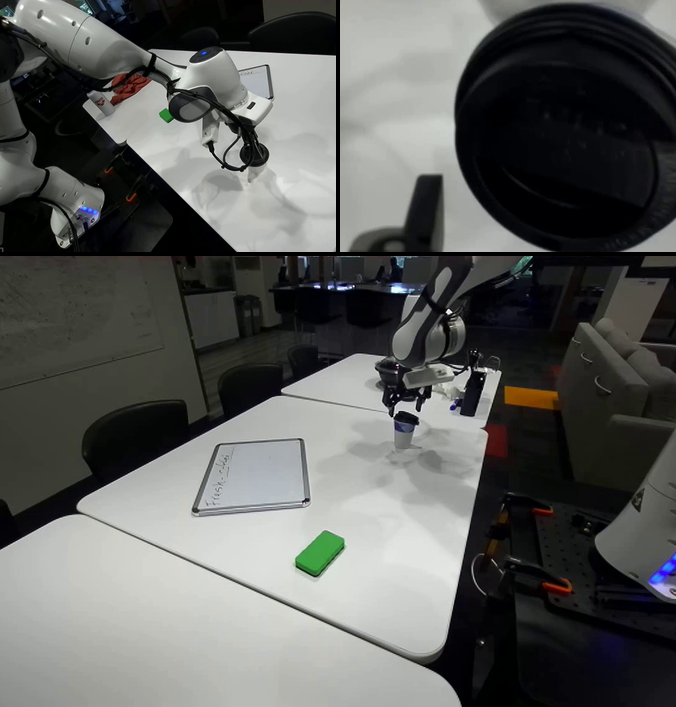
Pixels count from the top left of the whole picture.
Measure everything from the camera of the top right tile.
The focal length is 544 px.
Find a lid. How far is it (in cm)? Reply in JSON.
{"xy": [571, 141], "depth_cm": 15.0}
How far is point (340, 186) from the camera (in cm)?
29.4
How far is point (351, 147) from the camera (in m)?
0.280
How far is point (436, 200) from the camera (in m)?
0.140
